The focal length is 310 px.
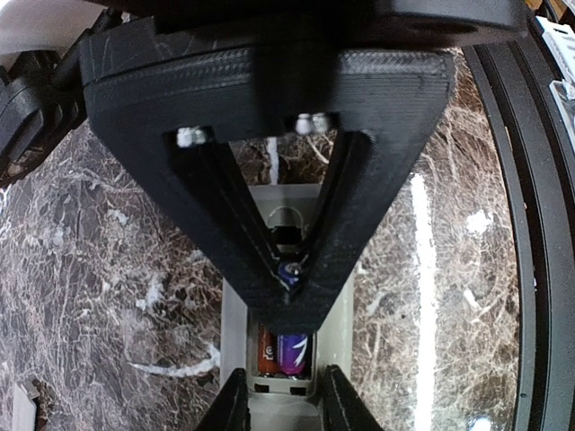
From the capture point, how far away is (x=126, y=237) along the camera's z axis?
14.4 cm

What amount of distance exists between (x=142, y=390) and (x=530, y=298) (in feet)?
0.611

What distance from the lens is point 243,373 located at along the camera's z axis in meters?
0.086

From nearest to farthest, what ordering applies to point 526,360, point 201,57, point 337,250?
point 201,57 < point 337,250 < point 526,360

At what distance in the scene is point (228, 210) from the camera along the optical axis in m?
0.070

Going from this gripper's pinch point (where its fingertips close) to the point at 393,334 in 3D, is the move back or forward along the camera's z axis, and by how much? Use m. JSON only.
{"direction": "forward", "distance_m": 0.020}

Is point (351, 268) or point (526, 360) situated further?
point (526, 360)

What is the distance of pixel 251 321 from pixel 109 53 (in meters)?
0.092

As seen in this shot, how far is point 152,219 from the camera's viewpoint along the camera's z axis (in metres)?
0.145

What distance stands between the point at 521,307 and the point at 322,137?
123mm

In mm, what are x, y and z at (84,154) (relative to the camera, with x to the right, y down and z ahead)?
(-125, -40, 167)

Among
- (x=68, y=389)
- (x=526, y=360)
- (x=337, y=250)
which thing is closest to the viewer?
(x=337, y=250)

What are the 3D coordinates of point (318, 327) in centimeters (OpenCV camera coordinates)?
(1.1, 3.2, 8.6)

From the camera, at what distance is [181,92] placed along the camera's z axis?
0.141 feet

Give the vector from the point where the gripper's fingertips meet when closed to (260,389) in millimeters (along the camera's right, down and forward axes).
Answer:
(-9, 7, 4)

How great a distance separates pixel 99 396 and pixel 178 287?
0.079m

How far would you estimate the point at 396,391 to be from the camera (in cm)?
10.6

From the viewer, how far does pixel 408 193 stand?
12.7 cm

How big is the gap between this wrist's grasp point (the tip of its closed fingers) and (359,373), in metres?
0.036

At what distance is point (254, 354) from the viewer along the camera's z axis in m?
0.101

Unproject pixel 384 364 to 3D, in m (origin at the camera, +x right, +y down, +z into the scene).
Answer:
(0.042, 0.059, 0.110)

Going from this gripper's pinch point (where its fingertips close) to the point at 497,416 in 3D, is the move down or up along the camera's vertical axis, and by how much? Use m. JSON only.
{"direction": "down", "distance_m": 0.034}

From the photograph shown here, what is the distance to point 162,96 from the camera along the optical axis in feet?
0.142

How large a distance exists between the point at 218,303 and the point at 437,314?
93 mm

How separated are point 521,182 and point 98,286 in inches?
8.76

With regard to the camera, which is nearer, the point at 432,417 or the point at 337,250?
the point at 337,250

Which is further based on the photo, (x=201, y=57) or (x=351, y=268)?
(x=351, y=268)
